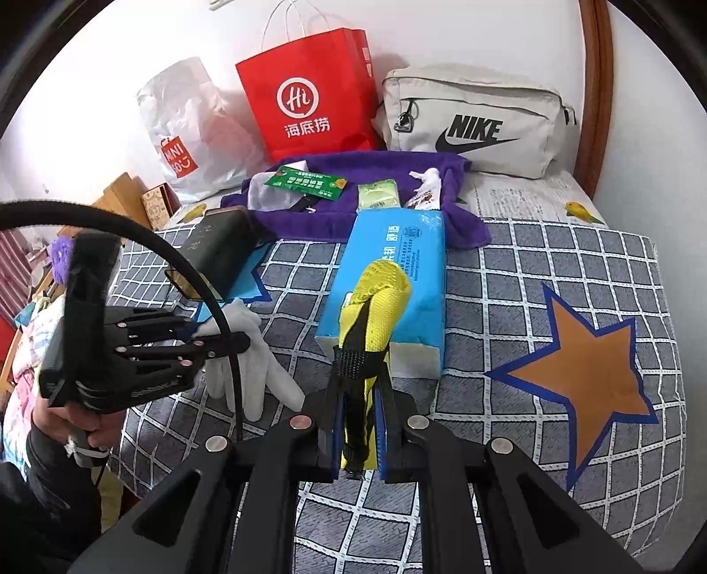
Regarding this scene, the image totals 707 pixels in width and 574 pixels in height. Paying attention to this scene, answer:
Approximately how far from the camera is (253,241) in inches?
14.06

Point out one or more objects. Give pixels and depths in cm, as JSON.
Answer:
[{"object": "green packet", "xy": [304, 182], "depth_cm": 40.0}, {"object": "red paper bag", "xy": [309, 93], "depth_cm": 37.4}, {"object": "light green pack", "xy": [377, 195], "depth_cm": 32.8}, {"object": "plastic bag", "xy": [184, 127], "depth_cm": 37.1}, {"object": "Nike bag", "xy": [477, 124], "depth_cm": 34.2}, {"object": "blue tissue pack", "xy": [420, 302], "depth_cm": 18.7}]

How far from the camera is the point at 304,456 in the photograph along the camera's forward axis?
6.9 centimetres

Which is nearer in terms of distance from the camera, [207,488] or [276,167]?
[207,488]

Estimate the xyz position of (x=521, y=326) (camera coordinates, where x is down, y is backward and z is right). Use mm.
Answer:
(24, -219, 150)

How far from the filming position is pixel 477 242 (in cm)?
28.6

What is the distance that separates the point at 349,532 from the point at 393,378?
0.421 ft

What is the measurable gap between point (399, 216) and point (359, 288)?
160 mm

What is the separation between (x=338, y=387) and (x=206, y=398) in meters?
0.203

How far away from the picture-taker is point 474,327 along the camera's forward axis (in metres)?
0.229

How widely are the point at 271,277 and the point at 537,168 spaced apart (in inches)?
18.45

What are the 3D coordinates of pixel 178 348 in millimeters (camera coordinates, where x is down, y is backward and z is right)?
(34, -161, -128)

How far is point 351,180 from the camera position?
0.429 meters

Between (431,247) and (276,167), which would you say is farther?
(276,167)

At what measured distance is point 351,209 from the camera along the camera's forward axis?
1.210 feet

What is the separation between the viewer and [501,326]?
22.3cm

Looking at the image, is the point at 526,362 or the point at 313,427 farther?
the point at 526,362

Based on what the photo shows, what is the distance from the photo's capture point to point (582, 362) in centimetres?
18.0
